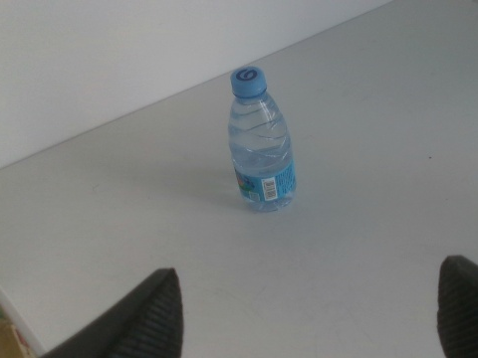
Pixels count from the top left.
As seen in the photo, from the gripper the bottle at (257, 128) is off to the left.
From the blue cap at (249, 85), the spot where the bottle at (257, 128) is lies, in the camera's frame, 0.00 meters right, 0.04 meters down and 0.03 meters forward.
